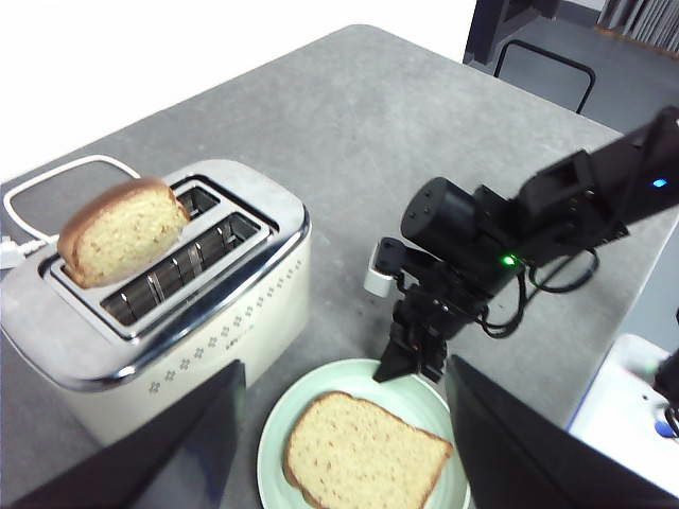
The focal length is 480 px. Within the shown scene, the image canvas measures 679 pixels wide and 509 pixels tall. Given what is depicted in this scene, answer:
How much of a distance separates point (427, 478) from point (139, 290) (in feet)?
1.040

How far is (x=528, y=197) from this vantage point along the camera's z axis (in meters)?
0.391

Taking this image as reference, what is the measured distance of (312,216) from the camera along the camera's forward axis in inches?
28.08

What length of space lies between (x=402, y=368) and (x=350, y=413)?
71 millimetres

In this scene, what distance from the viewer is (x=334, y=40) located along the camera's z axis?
3.611 ft

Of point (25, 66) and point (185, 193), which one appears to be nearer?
point (185, 193)

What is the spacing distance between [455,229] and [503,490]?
331 mm

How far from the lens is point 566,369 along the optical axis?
0.574 metres

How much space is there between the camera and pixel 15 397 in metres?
0.505

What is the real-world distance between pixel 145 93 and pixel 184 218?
502mm

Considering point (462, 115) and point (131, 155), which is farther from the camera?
point (462, 115)

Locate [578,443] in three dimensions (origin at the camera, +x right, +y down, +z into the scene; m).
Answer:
(0.039, 0.032, 0.081)

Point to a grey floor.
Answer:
(626,74)

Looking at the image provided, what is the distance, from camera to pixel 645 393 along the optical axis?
55.4 centimetres

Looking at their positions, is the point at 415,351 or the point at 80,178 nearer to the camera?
the point at 415,351

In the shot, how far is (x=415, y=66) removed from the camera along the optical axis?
41.19 inches

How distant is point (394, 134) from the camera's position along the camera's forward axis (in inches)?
34.35

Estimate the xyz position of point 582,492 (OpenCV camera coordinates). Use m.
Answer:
(0.033, 0.033, 0.068)
